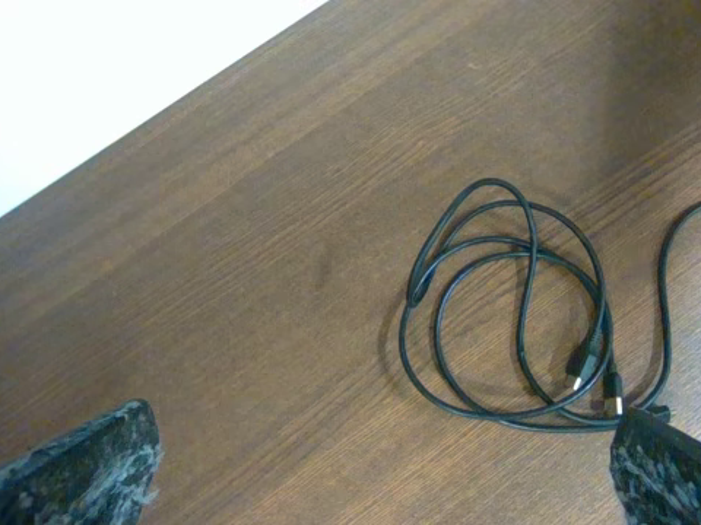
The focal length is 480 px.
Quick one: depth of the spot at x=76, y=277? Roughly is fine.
52cm

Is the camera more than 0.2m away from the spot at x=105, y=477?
No

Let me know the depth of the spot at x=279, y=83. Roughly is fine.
55cm

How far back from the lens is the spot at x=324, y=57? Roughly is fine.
55cm

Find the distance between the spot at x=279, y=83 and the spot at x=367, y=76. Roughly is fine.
10cm

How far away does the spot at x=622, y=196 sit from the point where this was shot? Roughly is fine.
41cm

